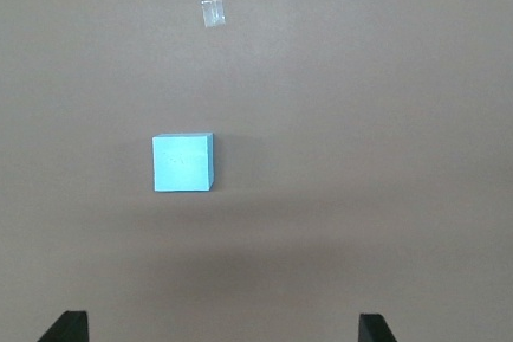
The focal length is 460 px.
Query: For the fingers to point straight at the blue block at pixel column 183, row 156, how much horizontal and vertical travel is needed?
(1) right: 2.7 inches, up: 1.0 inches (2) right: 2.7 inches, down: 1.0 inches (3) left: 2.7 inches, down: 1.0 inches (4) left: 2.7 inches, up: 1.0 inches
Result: 4
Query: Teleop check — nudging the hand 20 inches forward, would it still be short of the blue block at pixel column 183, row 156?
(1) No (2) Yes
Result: 1
